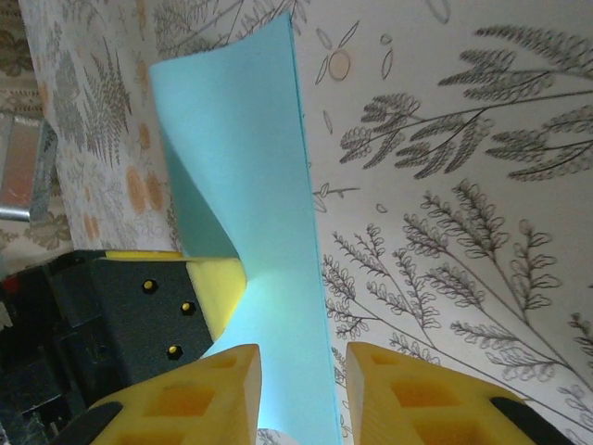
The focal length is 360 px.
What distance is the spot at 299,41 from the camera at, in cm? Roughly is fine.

It's roughly 13 centimetres from the lens.

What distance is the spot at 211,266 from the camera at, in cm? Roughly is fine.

It's roughly 15 centimetres from the lens.

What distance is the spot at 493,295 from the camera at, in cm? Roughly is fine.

It's roughly 10 centimetres from the lens.

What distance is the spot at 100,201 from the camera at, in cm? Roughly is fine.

It's roughly 39 centimetres from the lens.

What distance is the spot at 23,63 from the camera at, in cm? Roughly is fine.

It's roughly 57 centimetres from the lens.

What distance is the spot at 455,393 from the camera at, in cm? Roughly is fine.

It's roughly 7 centimetres from the lens.

